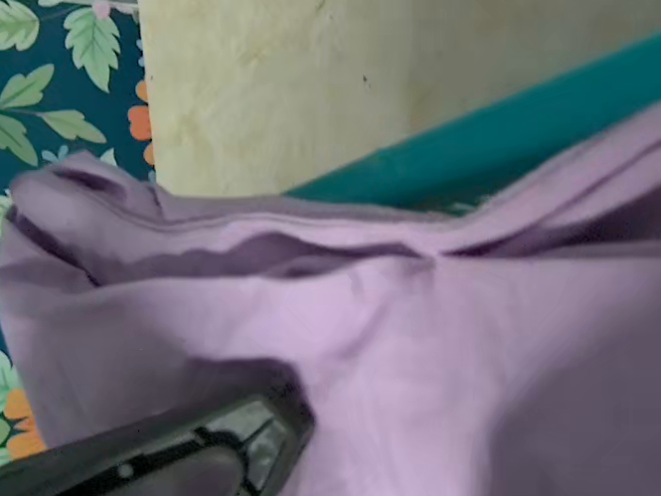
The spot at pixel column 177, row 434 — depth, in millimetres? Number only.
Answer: 138
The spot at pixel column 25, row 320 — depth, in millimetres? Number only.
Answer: 200
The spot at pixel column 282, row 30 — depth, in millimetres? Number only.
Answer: 420
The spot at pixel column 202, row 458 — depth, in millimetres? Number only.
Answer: 144
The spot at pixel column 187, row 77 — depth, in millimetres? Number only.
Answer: 547
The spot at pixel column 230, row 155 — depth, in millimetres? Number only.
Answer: 494
